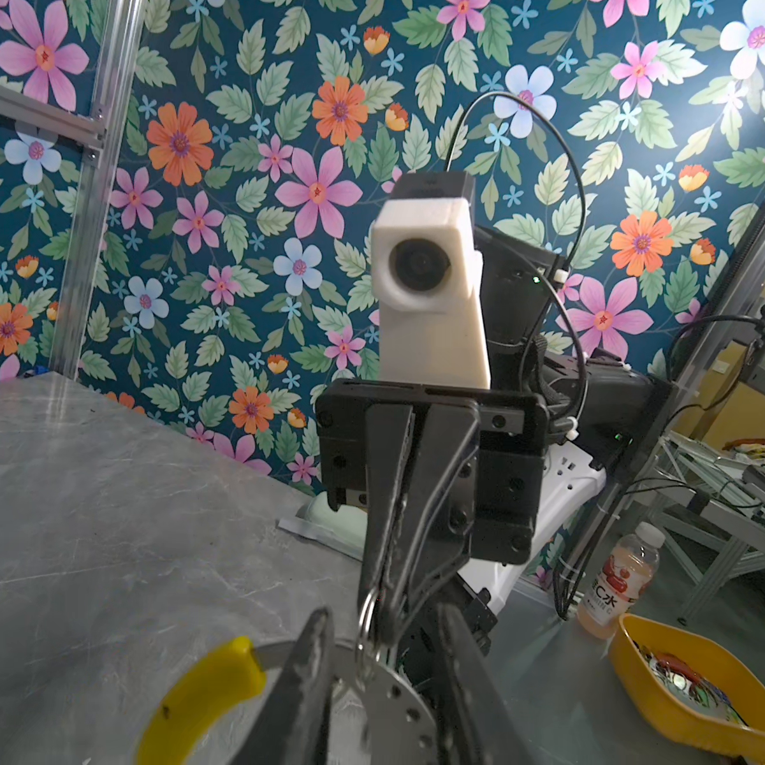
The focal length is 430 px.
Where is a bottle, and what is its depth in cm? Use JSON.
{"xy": [618, 582], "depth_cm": 69.6}
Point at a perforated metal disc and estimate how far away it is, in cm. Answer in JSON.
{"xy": [396, 716], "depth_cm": 6.8}
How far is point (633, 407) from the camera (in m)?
0.45
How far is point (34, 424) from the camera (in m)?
0.64
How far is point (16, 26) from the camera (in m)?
0.55
